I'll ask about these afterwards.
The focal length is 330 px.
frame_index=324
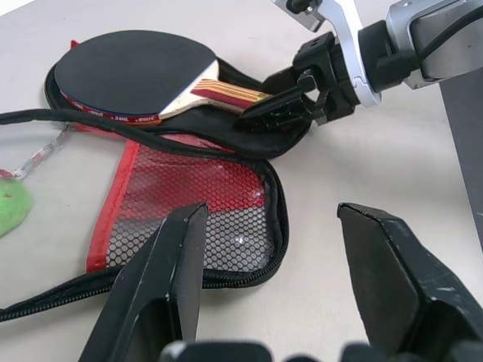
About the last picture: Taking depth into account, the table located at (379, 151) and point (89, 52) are 326 millimetres apart.
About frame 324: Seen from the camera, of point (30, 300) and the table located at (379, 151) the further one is the table located at (379, 151).
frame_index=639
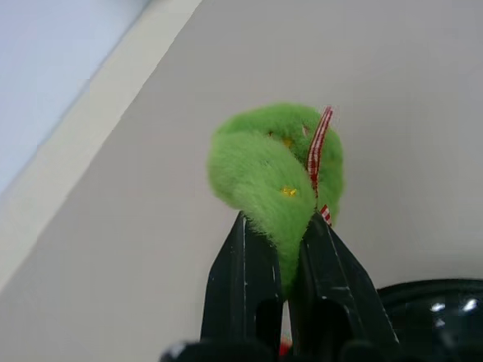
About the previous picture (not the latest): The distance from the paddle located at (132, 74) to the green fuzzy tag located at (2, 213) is 179 millimetres.
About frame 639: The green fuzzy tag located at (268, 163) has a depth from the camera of 81 millimetres.
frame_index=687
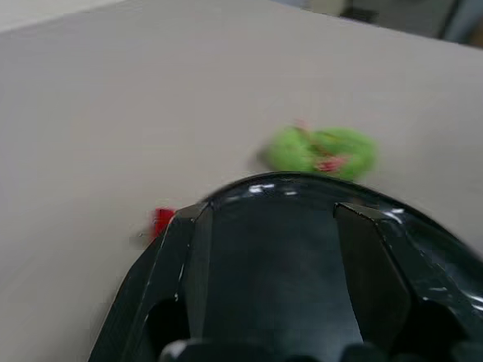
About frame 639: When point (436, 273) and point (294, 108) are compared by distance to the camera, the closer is point (294, 108).
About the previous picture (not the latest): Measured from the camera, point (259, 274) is 64 millimetres away.
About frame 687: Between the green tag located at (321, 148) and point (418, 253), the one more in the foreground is point (418, 253).
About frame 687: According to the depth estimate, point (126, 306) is 63 millimetres from the camera.
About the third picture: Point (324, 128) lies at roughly 315 millimetres from the camera.
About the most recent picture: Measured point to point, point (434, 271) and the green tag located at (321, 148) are 192 millimetres apart.
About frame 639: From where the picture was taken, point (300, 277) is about 67 millimetres away.
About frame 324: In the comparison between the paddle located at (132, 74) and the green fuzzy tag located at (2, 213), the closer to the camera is the green fuzzy tag.
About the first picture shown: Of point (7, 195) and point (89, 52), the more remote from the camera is point (89, 52).
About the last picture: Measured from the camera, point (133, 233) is 199 millimetres away.
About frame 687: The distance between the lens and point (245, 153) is 275 millimetres.
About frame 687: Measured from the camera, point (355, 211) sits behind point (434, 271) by 24 millimetres.
